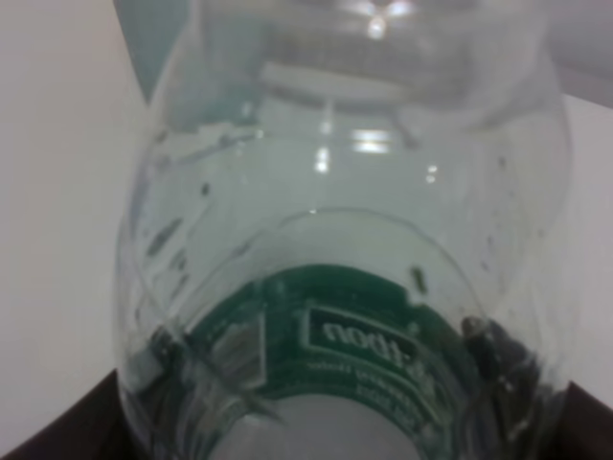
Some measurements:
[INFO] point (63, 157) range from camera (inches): 10
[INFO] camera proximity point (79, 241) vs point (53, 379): point (53, 379)
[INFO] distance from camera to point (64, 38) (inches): 14
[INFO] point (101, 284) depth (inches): 8
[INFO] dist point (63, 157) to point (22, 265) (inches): 3
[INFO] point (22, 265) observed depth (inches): 8
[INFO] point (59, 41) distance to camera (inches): 14
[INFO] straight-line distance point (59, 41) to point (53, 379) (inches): 10
